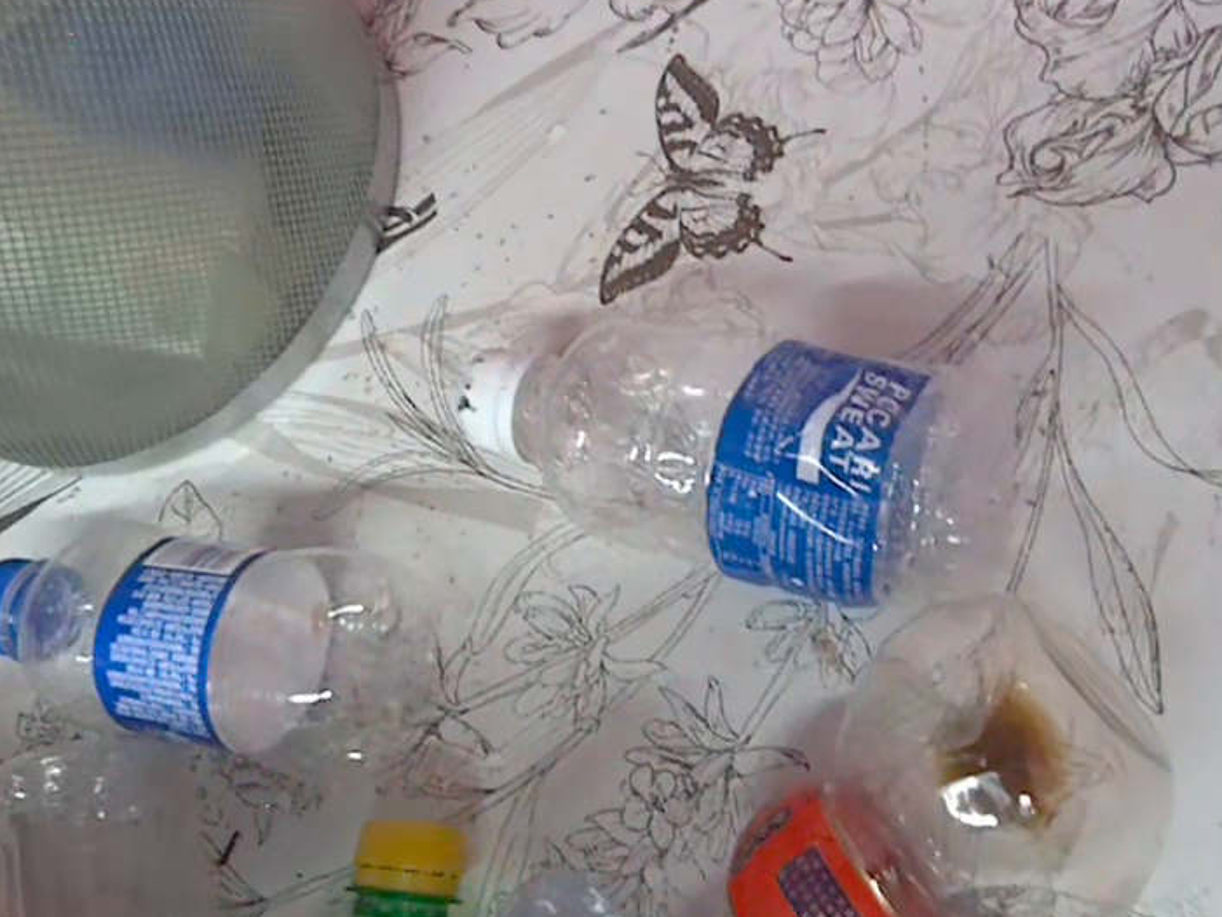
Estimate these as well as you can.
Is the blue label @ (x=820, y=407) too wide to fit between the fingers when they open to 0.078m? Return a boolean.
False

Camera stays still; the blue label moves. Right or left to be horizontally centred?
Left.

